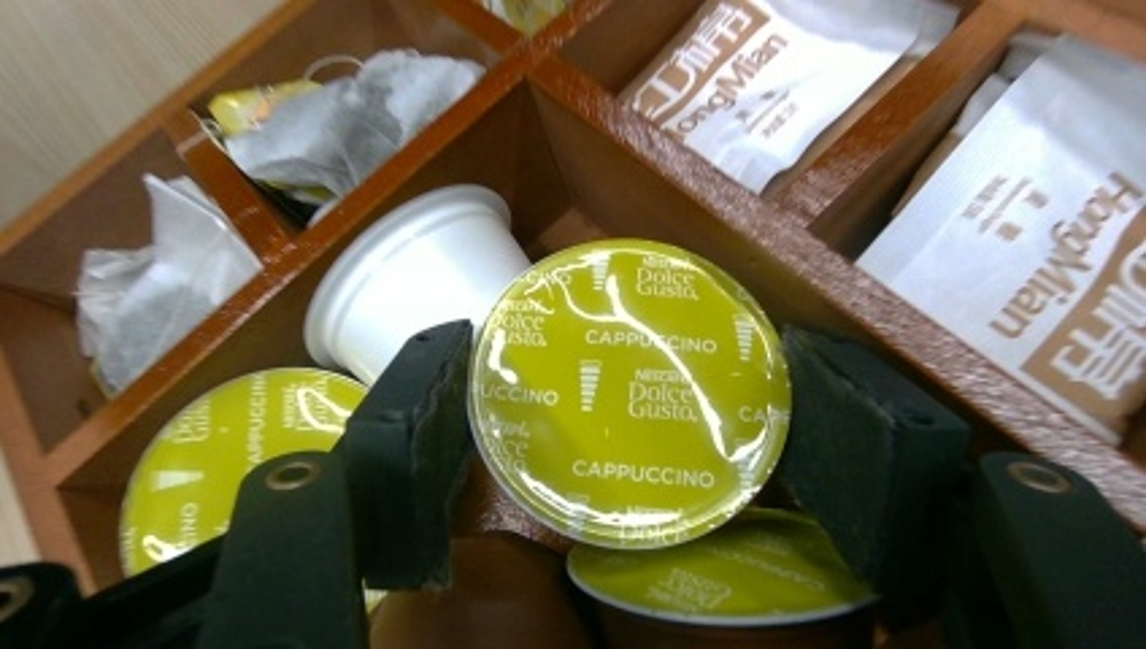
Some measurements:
Prompt: Would pulling the green-foiled cappuccino capsule at pixel (628, 393) toward the white capsule at pixel (420, 271) mean dragging it to the right in the image?
Response: no

Prompt: To approach the green-foiled cappuccino capsule at pixel (628, 393) from the side away from the white capsule at pixel (420, 271), do I come in from the left or right, in the camera view?
Response: right

Prompt: Treating the image as a 2D array with row 0 at the bottom, is the white capsule at pixel (420, 271) in a lower-numbered row than the green-foiled cappuccino capsule at pixel (628, 393)?
Response: no

